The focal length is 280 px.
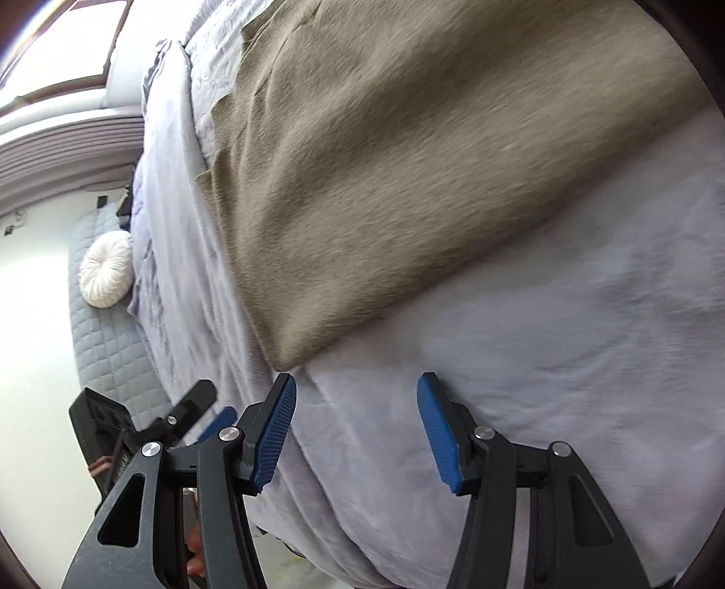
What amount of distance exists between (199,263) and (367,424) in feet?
0.900

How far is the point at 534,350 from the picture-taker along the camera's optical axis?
0.080 metres

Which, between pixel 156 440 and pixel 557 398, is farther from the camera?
pixel 156 440

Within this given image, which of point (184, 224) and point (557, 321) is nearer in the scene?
point (557, 321)

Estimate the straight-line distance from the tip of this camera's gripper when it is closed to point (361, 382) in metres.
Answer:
0.017

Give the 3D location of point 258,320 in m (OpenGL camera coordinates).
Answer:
(-0.075, -0.006, -0.207)

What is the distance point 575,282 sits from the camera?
0.066 meters

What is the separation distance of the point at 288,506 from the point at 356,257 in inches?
11.95

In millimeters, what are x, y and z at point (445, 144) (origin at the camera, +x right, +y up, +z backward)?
(31, 59, -82)

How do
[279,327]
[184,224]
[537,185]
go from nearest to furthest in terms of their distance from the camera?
[537,185], [279,327], [184,224]

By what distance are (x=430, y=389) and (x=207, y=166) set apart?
0.352 metres

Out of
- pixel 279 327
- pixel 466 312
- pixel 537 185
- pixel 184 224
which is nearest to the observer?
pixel 537 185

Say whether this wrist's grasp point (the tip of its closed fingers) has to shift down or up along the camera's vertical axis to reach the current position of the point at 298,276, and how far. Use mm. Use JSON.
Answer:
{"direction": "up", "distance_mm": 57}

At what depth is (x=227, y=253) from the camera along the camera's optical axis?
0.224 metres

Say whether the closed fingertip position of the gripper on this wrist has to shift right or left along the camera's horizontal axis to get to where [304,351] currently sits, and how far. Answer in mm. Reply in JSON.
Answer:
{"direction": "left", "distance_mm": 33}

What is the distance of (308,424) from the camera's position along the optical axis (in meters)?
0.188

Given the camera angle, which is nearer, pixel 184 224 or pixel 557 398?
pixel 557 398

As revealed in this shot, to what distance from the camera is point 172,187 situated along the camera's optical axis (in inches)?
13.86

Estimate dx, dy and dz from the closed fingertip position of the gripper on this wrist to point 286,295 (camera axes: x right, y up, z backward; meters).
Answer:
(-0.044, 0.047, -0.043)

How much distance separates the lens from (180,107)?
301 millimetres

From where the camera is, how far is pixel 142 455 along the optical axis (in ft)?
0.191

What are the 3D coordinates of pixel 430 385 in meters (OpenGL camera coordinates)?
(0.029, -0.029, -0.104)

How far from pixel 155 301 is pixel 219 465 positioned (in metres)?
0.903

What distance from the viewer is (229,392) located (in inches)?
12.32

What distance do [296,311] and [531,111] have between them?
0.155 metres

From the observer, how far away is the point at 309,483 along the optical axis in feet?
0.664

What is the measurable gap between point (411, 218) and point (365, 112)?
0.185ft
